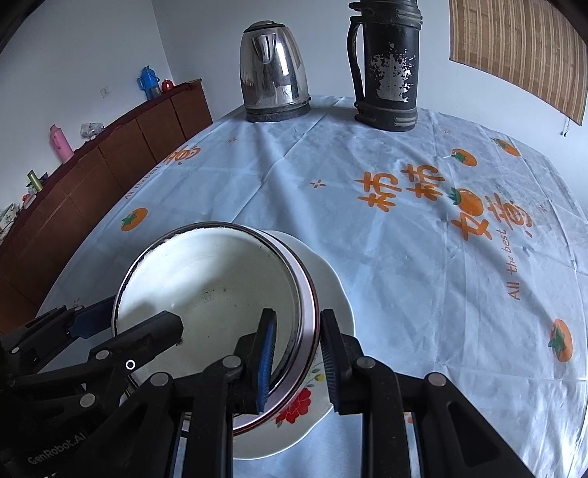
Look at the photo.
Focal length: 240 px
[request] What's the depth of the surface at (x=480, y=285) in this frame?
A: 84 millimetres
B: 183 millimetres
C: 395 millimetres
[reply] B
[request] How far away from the viewer does the top white bowl at (x=215, y=282) sit?
A: 334 millimetres
B: 72 millimetres
C: 155 millimetres
D: 33 millimetres
[reply] C
[request] dist the surface at (x=305, y=78) to the top white bowl at (x=215, y=282)?
A: 531 millimetres
B: 820 millimetres
[reply] A
[request] Work out how far the surface at (x=476, y=248) is from the camera's viewpoint.
A: 211 millimetres
B: 148 millimetres
[reply] A
